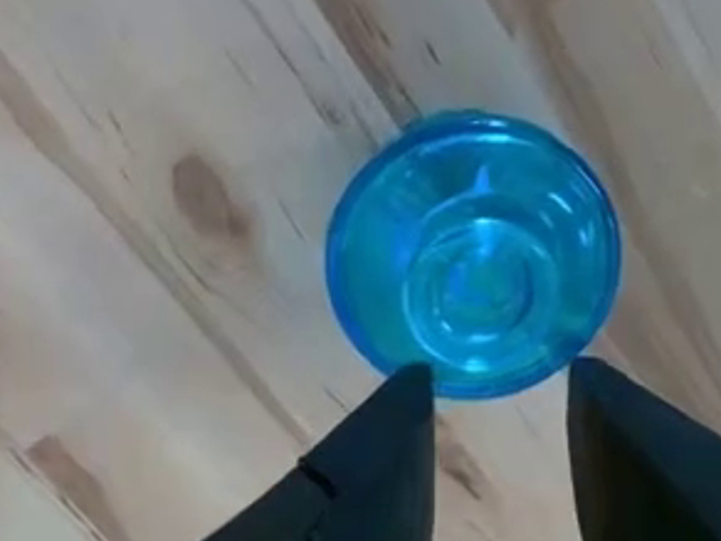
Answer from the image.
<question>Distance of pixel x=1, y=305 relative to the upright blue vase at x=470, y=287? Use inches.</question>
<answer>7.1 in</answer>
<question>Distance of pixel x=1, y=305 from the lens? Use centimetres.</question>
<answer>28.0 cm</answer>
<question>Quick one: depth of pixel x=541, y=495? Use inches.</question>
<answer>11.7 in</answer>
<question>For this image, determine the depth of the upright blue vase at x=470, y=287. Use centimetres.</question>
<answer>17.2 cm</answer>
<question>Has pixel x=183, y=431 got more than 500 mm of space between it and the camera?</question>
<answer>no</answer>
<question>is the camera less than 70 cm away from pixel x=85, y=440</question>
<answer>yes</answer>
